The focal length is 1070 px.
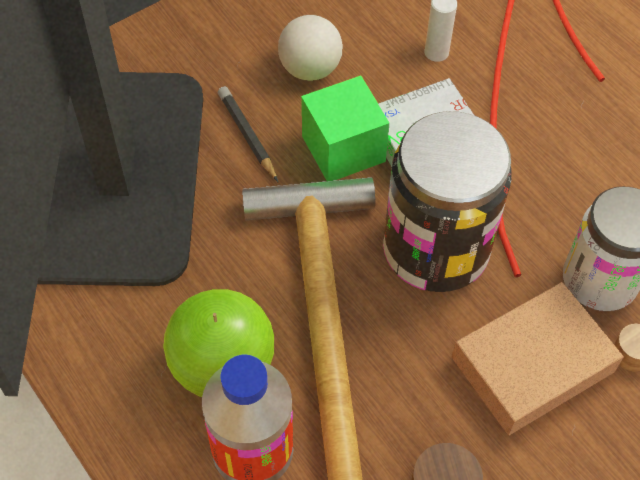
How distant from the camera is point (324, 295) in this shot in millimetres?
845

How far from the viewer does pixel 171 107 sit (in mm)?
960

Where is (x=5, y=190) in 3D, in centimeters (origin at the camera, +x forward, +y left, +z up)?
(64.2, 18.8, 3.0)

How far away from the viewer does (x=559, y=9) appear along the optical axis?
40.66 inches

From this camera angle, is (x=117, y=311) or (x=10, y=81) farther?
(x=117, y=311)

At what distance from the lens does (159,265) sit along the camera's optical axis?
87.5 centimetres

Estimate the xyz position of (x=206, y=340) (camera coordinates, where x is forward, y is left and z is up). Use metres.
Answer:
(0.769, 0.081, -0.072)

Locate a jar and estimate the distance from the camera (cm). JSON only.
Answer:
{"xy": [446, 200], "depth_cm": 76.4}

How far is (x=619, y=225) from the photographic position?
797 mm

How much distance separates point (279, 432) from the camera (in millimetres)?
720

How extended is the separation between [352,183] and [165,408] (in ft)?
0.793

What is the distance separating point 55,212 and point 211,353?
222 millimetres

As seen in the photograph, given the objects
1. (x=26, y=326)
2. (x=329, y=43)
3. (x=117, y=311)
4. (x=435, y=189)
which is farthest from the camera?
(x=329, y=43)

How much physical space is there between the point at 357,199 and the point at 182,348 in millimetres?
211

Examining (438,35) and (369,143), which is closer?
(369,143)

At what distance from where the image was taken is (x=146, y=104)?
3.155ft

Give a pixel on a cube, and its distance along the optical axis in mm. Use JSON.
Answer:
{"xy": [344, 128], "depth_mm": 893}

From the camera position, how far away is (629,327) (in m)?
0.836

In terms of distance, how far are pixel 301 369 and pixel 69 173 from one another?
10.58 inches
